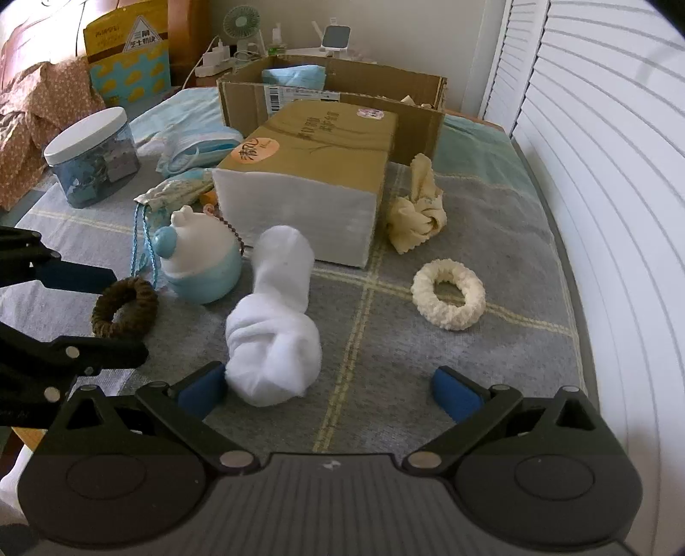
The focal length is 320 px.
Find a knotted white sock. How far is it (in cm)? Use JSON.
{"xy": [274, 338], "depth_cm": 13.4}
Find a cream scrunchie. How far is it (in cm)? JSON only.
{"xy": [448, 294], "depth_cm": 18.5}
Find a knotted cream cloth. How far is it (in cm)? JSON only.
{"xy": [417, 214], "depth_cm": 19.8}
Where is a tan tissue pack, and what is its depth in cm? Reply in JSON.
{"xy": [308, 171], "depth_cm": 16.1}
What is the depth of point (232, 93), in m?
0.26
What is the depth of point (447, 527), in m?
0.04
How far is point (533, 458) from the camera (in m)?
0.05
